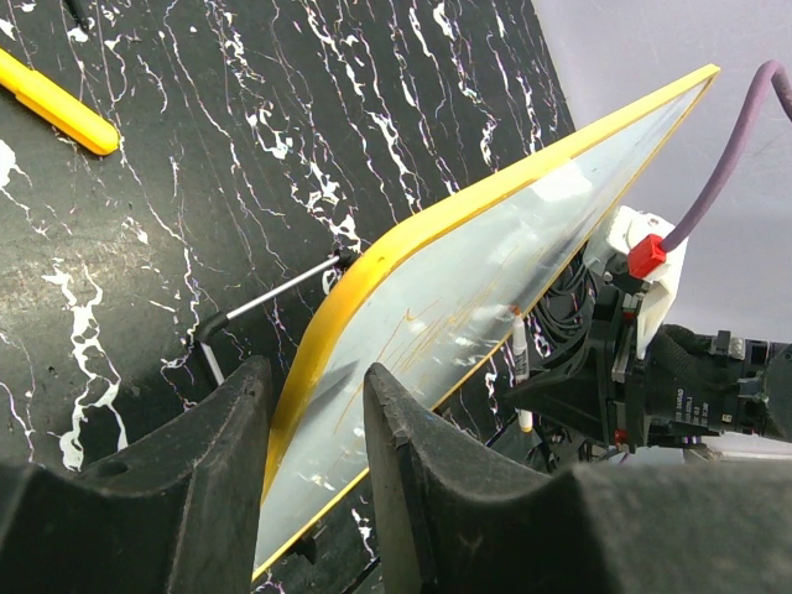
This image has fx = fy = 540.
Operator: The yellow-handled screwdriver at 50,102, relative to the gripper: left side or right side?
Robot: left
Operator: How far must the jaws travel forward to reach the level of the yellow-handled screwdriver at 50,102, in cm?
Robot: about 19.4 cm
